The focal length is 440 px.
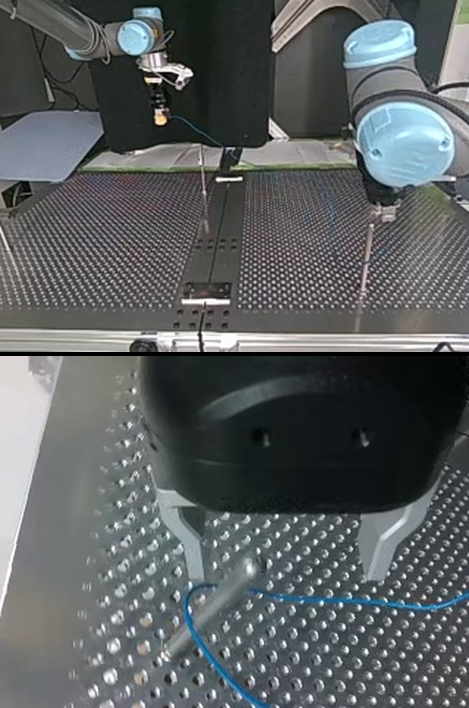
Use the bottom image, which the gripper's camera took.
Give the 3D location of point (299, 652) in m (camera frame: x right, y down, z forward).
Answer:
(0.053, 0.099, 0.359)

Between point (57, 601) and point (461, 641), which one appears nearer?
point (57, 601)

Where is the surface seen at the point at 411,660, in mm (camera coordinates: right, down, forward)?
(160, 116, 396)

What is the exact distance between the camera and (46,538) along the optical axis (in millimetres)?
327

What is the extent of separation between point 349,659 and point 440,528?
0.21 metres

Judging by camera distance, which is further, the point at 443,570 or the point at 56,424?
the point at 443,570

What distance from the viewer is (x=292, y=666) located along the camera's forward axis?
35.1cm

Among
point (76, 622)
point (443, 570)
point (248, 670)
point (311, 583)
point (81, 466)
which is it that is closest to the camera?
point (76, 622)

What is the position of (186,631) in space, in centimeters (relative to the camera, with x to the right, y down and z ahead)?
(-3.0, 6.3, 28.4)

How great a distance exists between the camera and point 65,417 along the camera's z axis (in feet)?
1.24

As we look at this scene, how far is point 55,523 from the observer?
0.33 meters

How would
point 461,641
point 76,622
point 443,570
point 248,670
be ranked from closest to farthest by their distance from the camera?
point 76,622, point 248,670, point 461,641, point 443,570

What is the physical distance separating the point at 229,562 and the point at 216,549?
1.6 centimetres

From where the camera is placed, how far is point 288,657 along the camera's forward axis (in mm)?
353

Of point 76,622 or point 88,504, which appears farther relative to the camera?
point 88,504

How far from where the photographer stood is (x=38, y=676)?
11.23 inches

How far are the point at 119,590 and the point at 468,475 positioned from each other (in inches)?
18.04

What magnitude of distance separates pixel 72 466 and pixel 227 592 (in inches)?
8.12

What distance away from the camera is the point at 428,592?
1.447 ft

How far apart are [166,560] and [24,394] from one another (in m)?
0.19

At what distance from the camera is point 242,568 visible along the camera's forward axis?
7.95 inches

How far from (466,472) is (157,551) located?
42.2 centimetres

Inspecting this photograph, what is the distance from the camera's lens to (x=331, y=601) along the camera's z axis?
39.2 centimetres
